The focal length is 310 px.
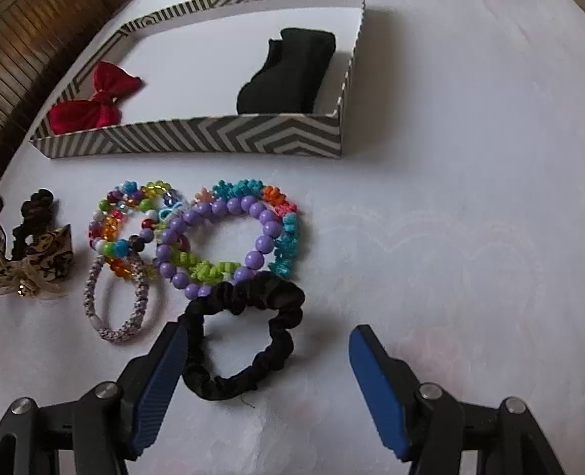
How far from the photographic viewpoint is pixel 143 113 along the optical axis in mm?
251

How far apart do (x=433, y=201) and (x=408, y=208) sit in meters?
0.016

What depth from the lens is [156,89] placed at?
264 mm

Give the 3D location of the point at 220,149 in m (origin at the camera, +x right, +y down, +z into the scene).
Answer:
(-0.048, -0.060, 0.202)

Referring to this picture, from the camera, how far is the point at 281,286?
128 mm

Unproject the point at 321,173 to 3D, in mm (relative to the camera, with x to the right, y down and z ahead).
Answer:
(18, -38, 182)

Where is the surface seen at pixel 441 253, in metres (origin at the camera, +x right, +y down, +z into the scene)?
(0.078, 0.008, 0.149)

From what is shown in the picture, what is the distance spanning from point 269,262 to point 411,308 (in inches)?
3.04

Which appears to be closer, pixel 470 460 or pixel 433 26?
pixel 470 460

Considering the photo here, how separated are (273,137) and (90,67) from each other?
316 millimetres

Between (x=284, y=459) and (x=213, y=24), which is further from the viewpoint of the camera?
(x=213, y=24)

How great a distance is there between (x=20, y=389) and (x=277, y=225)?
25.4 cm

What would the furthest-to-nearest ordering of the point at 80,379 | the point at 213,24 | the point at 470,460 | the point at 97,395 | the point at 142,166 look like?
the point at 213,24 > the point at 142,166 > the point at 80,379 > the point at 470,460 > the point at 97,395

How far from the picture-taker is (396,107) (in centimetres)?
19.4

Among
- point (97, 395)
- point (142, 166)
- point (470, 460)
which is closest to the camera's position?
point (97, 395)

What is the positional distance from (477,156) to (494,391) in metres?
0.136

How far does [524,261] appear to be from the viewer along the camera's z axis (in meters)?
0.136

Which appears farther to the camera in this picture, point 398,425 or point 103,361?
point 103,361

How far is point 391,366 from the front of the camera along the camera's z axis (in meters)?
0.088

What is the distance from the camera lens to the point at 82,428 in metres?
0.052

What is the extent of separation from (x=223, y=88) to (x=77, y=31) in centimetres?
55.6

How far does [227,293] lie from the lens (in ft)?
0.455

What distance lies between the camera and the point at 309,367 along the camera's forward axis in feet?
0.456
